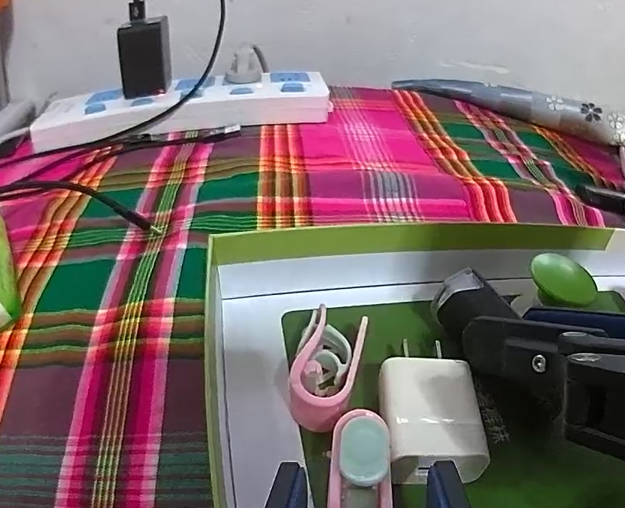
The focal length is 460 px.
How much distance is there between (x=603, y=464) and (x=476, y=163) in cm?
25.0

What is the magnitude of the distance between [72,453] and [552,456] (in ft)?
0.586

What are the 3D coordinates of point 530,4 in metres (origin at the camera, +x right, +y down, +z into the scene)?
(0.279, -0.362, 0.523)

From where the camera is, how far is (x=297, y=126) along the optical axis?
36.7cm

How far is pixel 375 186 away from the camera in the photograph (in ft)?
0.913

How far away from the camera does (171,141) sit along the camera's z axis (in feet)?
1.126

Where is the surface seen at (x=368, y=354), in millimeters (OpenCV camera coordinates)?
(22, 39, 178)

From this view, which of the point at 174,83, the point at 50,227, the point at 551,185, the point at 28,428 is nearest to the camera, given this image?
the point at 28,428

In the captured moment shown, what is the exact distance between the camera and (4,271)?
0.195m

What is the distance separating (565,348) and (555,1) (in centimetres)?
62.8

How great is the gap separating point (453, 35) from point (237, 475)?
1.952 feet

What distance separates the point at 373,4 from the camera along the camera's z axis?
0.527m

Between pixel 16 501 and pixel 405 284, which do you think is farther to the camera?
pixel 405 284

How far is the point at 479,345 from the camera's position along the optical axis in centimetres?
14.7

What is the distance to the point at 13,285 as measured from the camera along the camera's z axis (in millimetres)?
200

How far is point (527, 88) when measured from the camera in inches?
23.64

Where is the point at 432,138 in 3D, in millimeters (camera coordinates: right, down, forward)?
(95, -98, 366)

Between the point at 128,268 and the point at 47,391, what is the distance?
7.7 cm

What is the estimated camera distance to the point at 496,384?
167mm

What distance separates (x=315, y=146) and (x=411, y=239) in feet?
0.533

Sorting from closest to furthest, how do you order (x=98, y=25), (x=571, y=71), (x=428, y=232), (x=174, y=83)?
(x=428, y=232) < (x=174, y=83) < (x=98, y=25) < (x=571, y=71)

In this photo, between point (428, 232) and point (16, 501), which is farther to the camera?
point (428, 232)

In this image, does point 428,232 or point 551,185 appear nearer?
point 428,232
